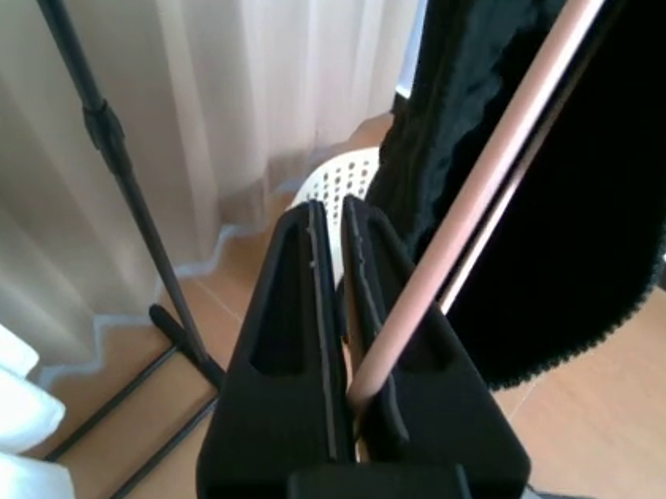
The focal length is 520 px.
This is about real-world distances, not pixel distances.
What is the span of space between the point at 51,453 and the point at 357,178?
2.943ft

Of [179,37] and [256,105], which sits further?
[256,105]

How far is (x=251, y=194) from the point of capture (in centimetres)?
131.5

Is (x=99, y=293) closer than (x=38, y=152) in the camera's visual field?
No

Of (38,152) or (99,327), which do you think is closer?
(38,152)

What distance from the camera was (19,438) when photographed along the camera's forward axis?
28.74 inches

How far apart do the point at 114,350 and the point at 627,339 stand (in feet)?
4.136

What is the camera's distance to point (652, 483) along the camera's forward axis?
118.1cm

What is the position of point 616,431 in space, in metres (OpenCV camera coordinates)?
(0.640, 0.415, 1.239)

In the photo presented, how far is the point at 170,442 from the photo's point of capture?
109.3 centimetres

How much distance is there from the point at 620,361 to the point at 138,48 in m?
1.287

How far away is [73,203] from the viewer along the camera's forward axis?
2.667 ft

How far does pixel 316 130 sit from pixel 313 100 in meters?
0.124

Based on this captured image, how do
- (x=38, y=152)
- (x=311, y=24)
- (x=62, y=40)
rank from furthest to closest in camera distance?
(x=311, y=24) > (x=38, y=152) > (x=62, y=40)

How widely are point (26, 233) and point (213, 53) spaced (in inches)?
17.90

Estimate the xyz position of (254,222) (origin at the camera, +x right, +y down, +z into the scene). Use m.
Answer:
(-0.214, -0.074, 1.395)

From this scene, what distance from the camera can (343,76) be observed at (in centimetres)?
133.9

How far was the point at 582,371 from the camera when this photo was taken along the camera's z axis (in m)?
1.312

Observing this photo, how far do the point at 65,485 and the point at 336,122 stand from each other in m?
1.090

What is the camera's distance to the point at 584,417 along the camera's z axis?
1.254 metres

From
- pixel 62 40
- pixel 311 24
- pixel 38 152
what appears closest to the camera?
pixel 62 40

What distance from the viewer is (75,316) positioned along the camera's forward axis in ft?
3.464

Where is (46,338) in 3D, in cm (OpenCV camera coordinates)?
(-54.6, 16.9, 95.4)
